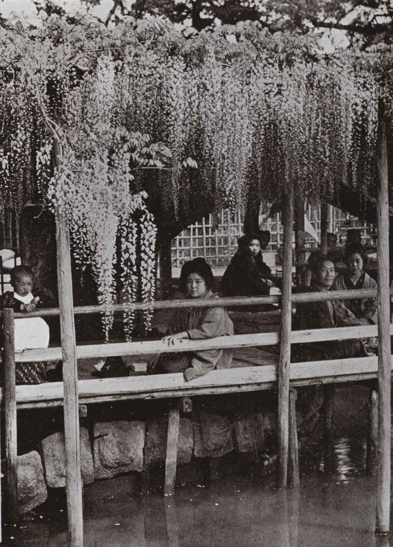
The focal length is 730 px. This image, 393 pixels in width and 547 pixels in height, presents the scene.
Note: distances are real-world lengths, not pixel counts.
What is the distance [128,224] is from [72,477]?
1.82 metres

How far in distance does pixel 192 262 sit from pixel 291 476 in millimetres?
2188

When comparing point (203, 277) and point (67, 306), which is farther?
point (203, 277)

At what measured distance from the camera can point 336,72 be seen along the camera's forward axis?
535 cm

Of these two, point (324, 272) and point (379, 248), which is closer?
point (379, 248)

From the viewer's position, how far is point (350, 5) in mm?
9266

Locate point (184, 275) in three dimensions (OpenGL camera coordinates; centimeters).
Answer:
(-10, -2, -628)

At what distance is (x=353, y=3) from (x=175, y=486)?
250 inches

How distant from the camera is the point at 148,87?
203 inches

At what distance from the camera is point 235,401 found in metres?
6.92

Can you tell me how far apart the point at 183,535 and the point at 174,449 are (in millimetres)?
869

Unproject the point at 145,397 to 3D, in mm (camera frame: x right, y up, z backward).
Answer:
(-424, -1039, -6109)

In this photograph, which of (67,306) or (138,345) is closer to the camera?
(67,306)

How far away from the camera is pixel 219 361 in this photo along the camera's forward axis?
644 centimetres

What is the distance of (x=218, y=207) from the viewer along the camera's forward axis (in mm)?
6812

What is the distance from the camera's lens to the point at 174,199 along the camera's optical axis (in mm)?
6195

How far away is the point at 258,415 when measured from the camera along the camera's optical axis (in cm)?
709

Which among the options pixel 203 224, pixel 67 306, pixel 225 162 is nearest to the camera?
pixel 67 306

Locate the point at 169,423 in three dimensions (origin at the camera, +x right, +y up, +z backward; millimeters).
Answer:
(-242, -1338, -6500)

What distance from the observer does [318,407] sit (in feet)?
25.6

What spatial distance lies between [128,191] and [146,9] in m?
4.57

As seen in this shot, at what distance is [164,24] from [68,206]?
1.41 metres

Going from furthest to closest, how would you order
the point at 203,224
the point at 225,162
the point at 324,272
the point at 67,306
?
the point at 203,224, the point at 324,272, the point at 225,162, the point at 67,306
